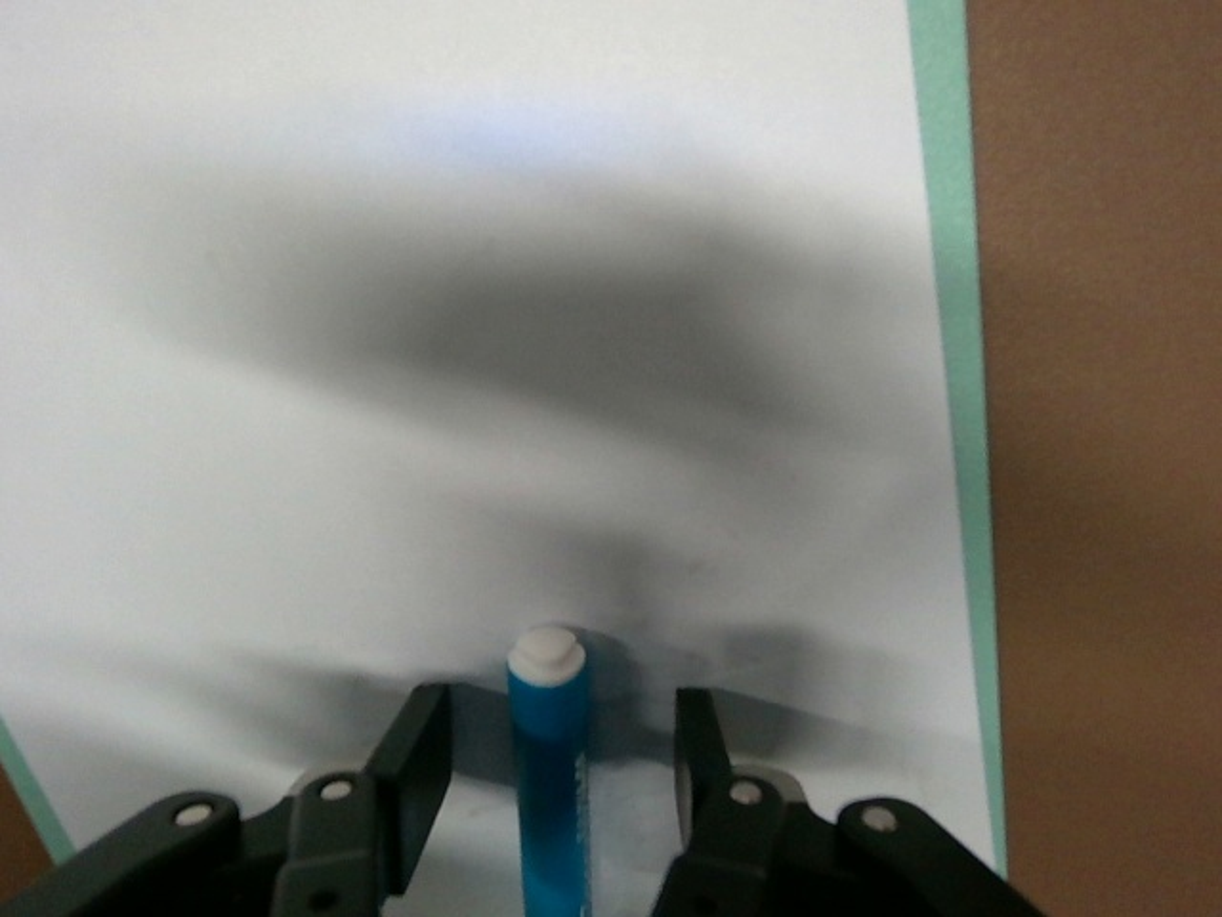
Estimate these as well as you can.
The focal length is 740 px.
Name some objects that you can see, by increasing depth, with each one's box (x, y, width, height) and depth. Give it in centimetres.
green tape: [909, 0, 97, 875], 11.8 cm
white paper sheet: [0, 0, 991, 915], 13.6 cm
blue marker: [508, 627, 82, 290], 14.2 cm
green tape: [0, 720, 74, 144], 17.4 cm

